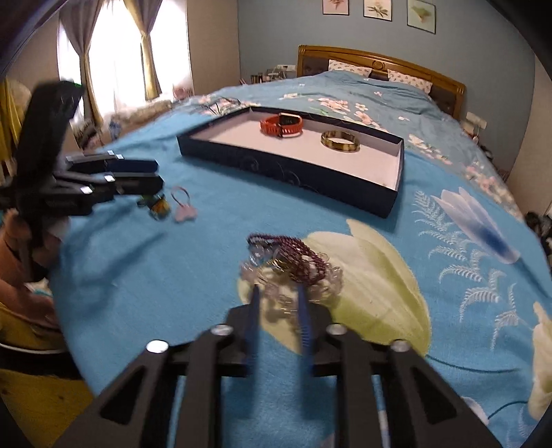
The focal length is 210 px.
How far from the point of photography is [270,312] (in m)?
0.126

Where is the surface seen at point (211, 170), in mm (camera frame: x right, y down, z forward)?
(-81, -84, 244)

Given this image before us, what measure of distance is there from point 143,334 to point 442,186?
0.369 m

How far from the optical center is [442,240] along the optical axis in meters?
0.163

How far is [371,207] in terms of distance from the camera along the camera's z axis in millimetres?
184

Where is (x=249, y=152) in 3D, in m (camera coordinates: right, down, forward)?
(-0.030, -0.093, 0.216)

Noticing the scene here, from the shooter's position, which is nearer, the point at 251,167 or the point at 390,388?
the point at 390,388

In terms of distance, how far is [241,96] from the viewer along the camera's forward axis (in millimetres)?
990

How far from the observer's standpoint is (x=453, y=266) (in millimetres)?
141

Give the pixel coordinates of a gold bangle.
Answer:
(339, 141)

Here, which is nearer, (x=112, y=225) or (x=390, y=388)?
(x=390, y=388)

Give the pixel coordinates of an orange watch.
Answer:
(281, 125)

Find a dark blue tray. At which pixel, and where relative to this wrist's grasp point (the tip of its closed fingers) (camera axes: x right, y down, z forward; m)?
(287, 169), offset (0.009, -0.106, 0.077)

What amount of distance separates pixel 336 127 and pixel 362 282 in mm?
280

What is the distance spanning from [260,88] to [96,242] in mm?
1330

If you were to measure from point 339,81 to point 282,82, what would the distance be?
20.03 inches

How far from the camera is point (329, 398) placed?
3.45 inches

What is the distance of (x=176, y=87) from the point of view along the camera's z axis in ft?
6.364

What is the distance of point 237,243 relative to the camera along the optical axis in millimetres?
165

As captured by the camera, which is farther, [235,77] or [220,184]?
[235,77]
